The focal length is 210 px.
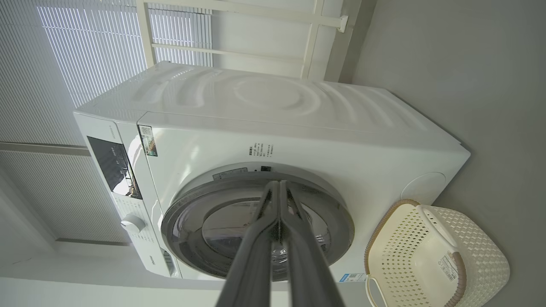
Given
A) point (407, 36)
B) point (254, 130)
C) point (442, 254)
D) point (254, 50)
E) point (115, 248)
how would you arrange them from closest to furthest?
point (254, 130), point (442, 254), point (407, 36), point (254, 50), point (115, 248)

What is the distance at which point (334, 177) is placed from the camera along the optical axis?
0.449m

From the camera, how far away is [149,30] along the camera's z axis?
2.908ft

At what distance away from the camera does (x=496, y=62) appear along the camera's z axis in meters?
0.396

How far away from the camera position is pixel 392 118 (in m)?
0.502

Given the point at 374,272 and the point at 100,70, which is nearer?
the point at 374,272

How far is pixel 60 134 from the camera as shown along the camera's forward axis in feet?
4.055

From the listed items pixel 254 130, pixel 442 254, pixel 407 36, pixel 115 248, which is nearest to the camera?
pixel 254 130

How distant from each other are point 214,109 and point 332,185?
0.306 metres

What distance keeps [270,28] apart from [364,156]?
846mm

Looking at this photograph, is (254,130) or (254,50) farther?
(254,50)

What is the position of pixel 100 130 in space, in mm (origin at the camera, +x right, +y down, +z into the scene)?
(-329, -44, 392)

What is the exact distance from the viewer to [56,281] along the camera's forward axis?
1577 millimetres

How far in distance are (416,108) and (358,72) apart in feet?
1.404

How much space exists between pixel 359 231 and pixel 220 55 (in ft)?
3.219

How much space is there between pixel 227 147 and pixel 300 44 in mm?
849

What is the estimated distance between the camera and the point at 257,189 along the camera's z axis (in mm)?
397

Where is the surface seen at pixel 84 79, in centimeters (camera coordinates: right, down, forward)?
(-99.0, -39.2, 106.8)

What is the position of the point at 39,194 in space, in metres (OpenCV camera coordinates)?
(-1.747, 0.310, 1.481)

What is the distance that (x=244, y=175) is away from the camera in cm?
39.4

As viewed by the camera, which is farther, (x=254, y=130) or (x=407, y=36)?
(x=407, y=36)

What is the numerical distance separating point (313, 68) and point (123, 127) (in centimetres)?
95.0

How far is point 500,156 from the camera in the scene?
387 mm
